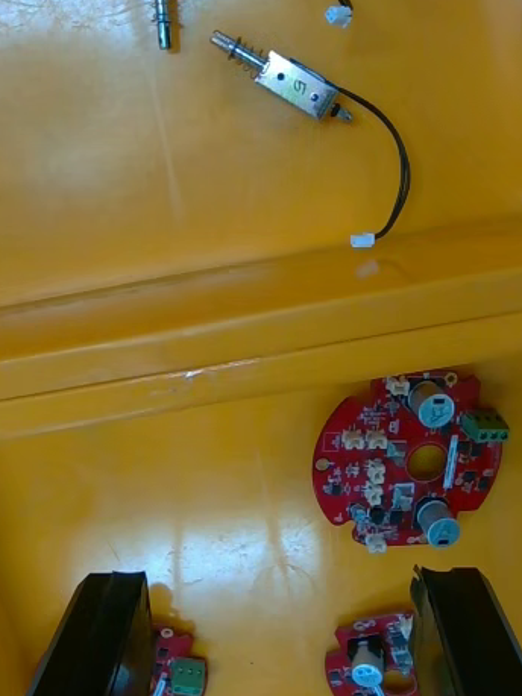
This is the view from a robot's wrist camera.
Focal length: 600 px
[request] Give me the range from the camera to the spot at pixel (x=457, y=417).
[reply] 10.7 inches.
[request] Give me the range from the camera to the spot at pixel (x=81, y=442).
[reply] 11.6 inches.
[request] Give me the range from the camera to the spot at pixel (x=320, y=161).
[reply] 9.5 inches.
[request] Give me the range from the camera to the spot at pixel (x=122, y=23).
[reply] 9.0 inches.
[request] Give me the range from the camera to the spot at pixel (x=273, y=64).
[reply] 8.6 inches.
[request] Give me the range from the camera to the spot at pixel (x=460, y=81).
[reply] 9.0 inches.
